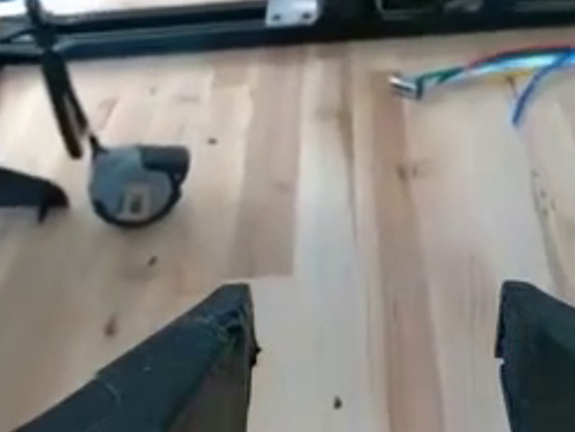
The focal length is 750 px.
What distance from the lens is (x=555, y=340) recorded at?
85mm

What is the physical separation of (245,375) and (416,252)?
1.354 ft

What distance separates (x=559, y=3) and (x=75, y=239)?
0.51 metres

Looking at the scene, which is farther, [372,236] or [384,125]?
[384,125]

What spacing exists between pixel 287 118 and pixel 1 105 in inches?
11.13

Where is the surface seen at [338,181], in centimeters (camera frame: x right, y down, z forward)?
(3.9, -2.7, 56.8)

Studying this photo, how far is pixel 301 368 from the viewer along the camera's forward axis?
0.44 metres

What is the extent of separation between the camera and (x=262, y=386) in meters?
0.43

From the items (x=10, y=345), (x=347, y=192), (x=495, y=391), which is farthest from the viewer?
(x=347, y=192)

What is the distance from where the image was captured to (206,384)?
0.08 meters

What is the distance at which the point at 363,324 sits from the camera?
45.7 centimetres

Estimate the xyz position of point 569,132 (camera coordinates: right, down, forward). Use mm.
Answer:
(224, -66, 584)

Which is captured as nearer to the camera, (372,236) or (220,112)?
(372,236)

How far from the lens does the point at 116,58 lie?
765 millimetres

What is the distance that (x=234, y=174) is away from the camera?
591 millimetres

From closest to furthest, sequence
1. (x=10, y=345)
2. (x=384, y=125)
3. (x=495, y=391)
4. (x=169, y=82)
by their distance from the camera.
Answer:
(x=495, y=391), (x=10, y=345), (x=384, y=125), (x=169, y=82)

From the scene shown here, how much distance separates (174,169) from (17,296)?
0.443ft

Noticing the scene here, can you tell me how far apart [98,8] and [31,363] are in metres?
0.52

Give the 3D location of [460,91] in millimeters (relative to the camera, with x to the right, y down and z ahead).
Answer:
(152, -110, 649)

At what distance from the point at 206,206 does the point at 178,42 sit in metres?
0.26

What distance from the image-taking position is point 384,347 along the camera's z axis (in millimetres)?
441

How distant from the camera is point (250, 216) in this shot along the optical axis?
0.55 meters

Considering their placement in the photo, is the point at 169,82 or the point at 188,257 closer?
the point at 188,257
